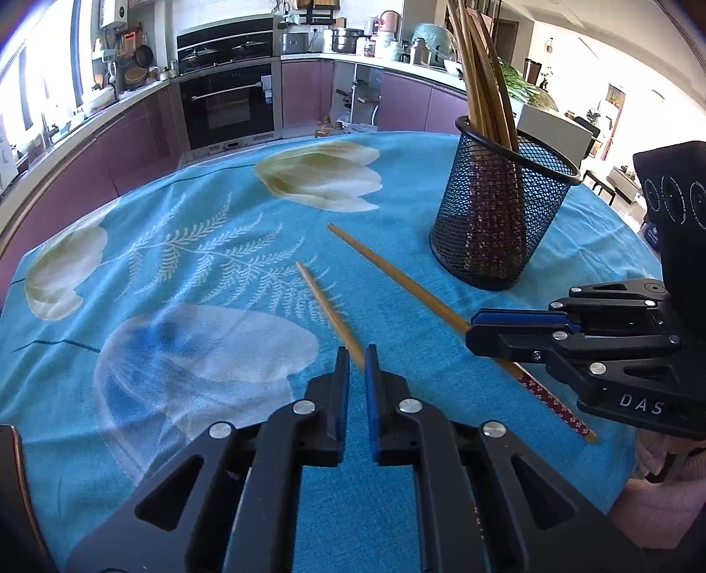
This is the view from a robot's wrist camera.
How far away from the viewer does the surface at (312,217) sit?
212 mm.
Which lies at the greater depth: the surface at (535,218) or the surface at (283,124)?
The surface at (283,124).
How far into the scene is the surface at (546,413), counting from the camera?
119 mm.
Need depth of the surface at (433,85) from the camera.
807 mm.
